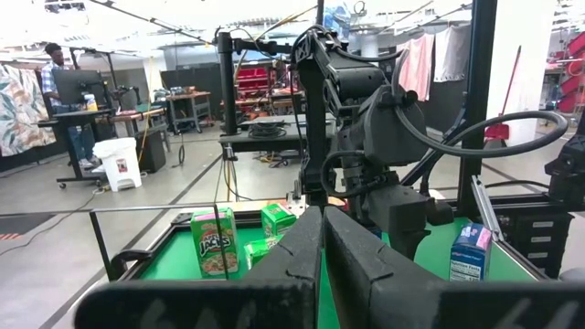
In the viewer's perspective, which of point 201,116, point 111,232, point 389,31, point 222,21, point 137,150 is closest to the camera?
point 111,232

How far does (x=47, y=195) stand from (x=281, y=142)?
3.881 meters

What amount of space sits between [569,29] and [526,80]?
125.3cm

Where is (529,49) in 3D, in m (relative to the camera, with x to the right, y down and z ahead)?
(2.931, -1.469, 3.656)

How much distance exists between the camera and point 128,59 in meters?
4.861

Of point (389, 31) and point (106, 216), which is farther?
point (389, 31)

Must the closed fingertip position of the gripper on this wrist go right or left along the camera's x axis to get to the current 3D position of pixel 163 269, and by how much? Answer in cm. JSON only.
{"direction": "left", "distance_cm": 27.9}

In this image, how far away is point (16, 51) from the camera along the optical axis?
14.824 ft

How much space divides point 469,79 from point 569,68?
206.98 inches

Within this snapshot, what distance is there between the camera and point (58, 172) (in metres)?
4.521

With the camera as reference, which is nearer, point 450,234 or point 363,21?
point 450,234

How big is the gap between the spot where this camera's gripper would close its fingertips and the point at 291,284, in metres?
0.075

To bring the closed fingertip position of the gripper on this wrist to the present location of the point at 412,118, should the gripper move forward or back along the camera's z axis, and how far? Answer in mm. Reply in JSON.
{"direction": "forward", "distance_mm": 179}

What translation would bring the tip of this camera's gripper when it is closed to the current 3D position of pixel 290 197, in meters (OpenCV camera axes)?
(-0.024, 0.069, 0.749)

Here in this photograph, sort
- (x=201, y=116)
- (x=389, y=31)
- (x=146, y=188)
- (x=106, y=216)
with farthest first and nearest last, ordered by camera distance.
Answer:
(x=201, y=116) > (x=389, y=31) > (x=146, y=188) > (x=106, y=216)

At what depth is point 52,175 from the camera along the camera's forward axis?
4.329 meters

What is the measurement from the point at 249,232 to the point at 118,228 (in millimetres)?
2508

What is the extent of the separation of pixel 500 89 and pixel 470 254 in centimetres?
444.2

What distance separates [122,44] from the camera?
15.603 feet

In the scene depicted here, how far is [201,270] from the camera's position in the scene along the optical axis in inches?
22.05

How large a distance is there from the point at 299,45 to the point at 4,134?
598.5 cm

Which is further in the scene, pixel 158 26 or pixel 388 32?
pixel 388 32

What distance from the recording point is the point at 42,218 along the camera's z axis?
2942 mm

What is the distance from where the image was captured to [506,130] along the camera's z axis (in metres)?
3.933

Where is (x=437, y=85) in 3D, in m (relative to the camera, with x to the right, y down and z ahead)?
(2.438, -1.404, 5.043)

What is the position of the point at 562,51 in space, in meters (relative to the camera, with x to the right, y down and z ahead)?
(3.872, -1.676, 4.244)

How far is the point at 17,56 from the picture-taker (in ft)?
14.753
